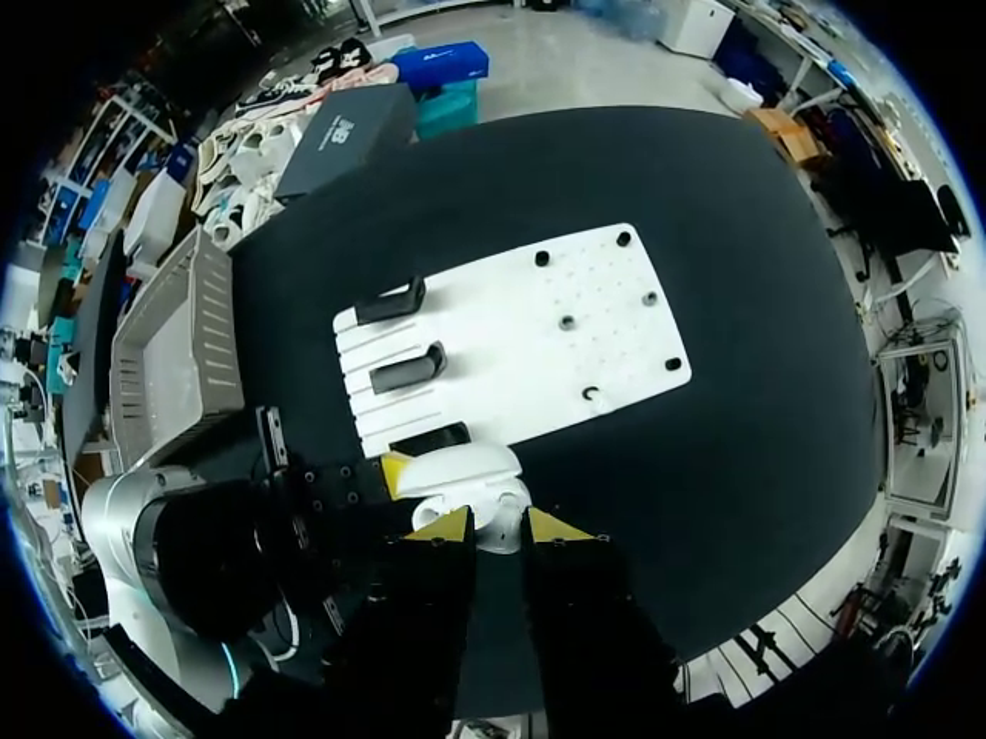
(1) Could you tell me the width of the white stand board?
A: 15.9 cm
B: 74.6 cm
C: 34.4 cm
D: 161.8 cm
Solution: A
